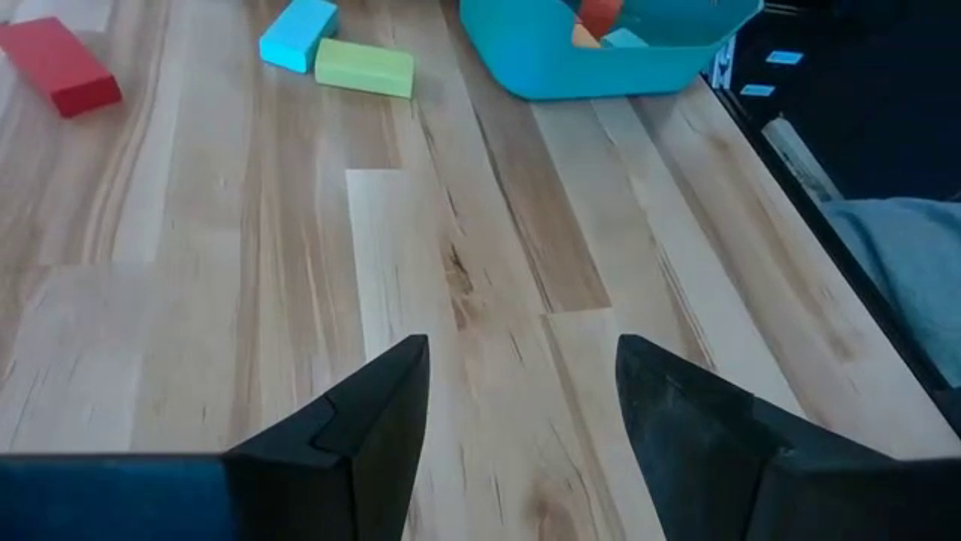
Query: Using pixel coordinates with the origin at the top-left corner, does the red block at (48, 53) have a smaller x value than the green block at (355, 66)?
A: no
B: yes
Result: B: yes
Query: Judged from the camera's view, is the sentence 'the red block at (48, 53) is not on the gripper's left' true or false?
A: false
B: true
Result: A: false
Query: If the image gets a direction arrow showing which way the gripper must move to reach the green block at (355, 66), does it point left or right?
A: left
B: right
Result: A: left
